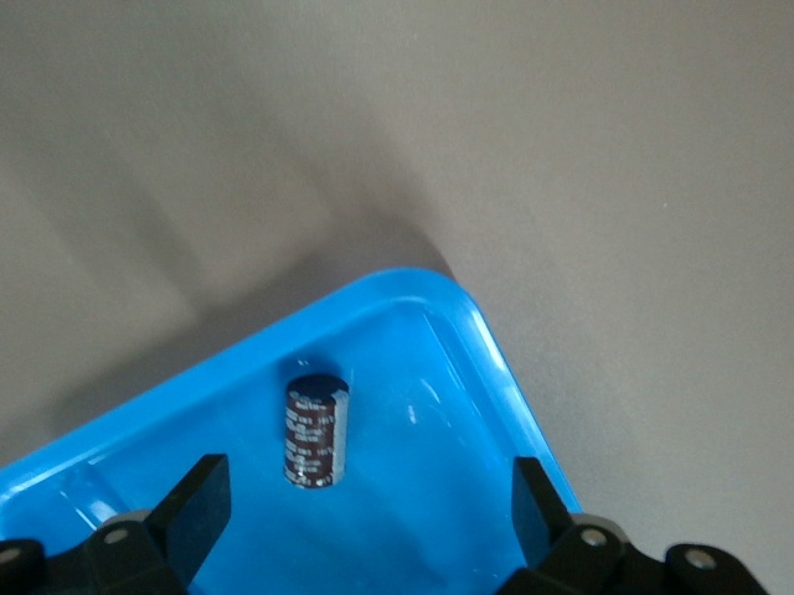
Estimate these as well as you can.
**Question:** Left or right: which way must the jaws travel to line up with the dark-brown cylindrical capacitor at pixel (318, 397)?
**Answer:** Left

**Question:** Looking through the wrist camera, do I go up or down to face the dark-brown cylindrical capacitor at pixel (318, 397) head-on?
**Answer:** Up

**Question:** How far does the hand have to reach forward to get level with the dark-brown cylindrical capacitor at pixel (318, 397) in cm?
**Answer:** 5.1 cm

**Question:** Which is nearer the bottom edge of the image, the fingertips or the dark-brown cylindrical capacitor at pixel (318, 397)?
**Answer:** The fingertips

